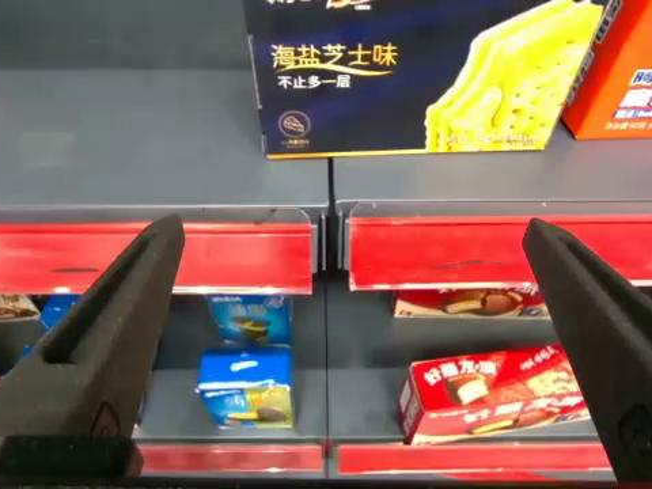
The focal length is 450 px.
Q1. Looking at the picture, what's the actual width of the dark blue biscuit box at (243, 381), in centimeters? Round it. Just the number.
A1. 10

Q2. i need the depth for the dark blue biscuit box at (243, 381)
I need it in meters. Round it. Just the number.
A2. 0.47

